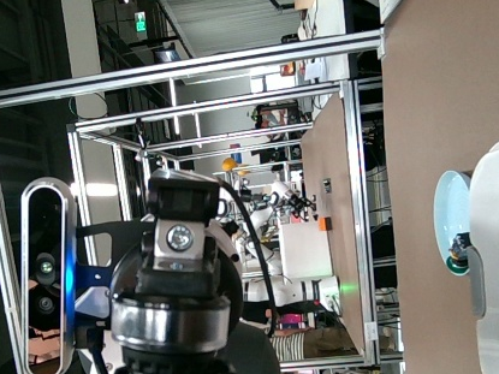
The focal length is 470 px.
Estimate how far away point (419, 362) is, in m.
1.204
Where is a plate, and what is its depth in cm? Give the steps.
Location: (452, 191)
Edges: (451, 171), (451, 272)
Span in pixels = 272 - 171 = 101 px
Real span ≈ 17.8 cm
Distance from the camera = focal length × real span / span in pixels = 470 × 17.8 / 101 = 82.8 cm
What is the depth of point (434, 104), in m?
0.893
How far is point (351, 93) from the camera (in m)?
1.852
